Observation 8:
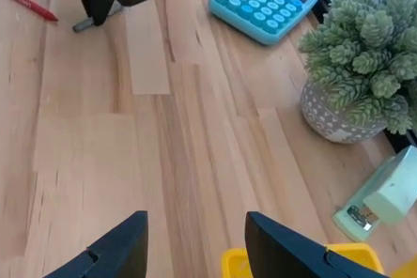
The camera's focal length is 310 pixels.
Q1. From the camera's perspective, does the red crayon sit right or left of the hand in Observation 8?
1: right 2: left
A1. 2

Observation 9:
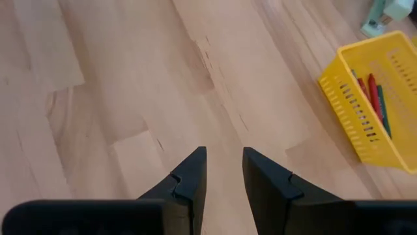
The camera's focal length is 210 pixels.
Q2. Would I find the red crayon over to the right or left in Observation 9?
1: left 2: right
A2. 2

